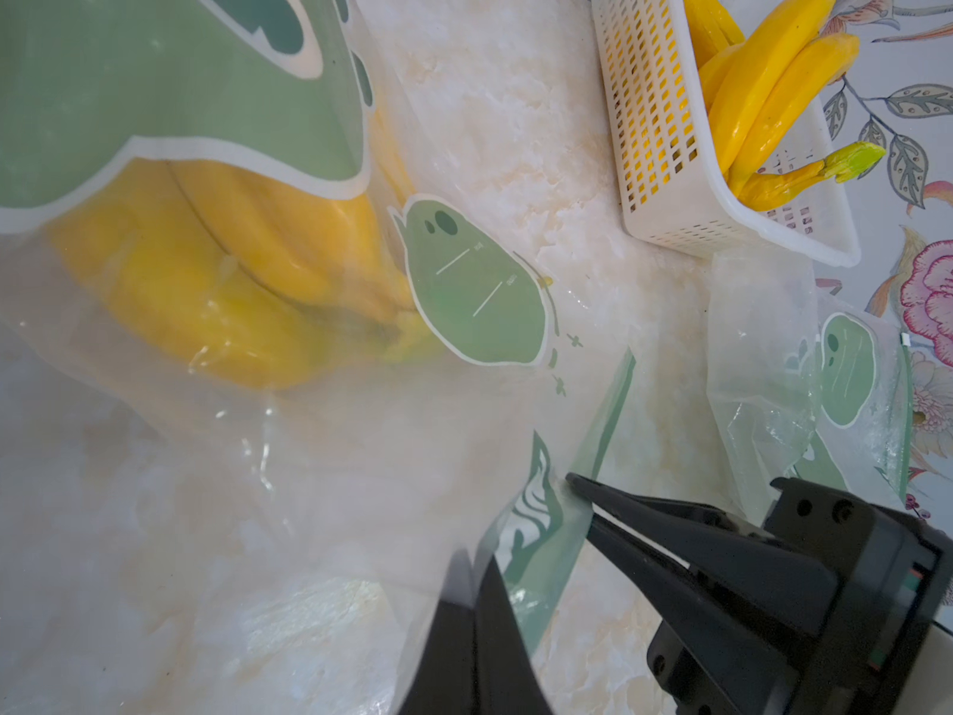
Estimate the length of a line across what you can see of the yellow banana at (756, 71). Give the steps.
Actual size: about 3.6 cm
Edges: (735, 58), (775, 84)
Size in the image = sqrt((775 - 735)^2 + (84 - 58)^2) = 48 px
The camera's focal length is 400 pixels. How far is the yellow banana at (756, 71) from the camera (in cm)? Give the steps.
Depth = focal length * actual size / size in the image = 400 * 3.6 / 48 = 30.0 cm
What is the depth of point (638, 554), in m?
0.133
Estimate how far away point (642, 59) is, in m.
0.351
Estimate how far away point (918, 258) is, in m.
0.492
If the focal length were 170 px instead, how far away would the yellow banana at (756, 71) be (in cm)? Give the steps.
Depth = focal length * actual size / size in the image = 170 * 3.6 / 48 = 12.8 cm
